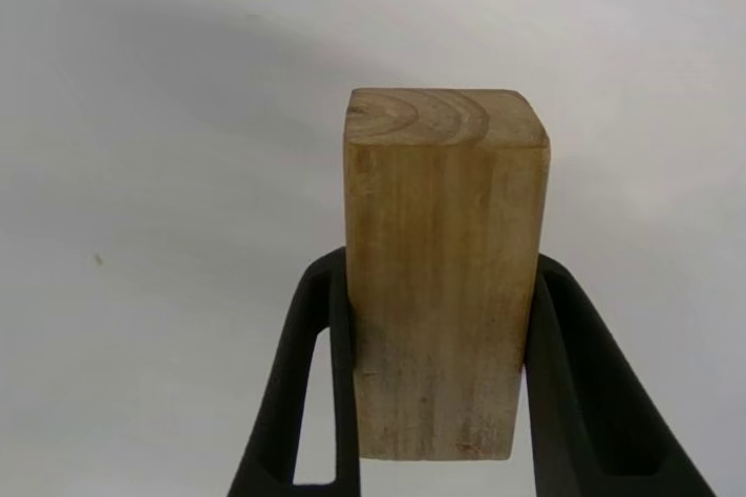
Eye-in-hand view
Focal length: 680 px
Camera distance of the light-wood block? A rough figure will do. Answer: Around 98 mm.
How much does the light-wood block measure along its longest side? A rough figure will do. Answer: My estimate is 63 mm.
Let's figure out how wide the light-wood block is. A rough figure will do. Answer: About 29 mm.
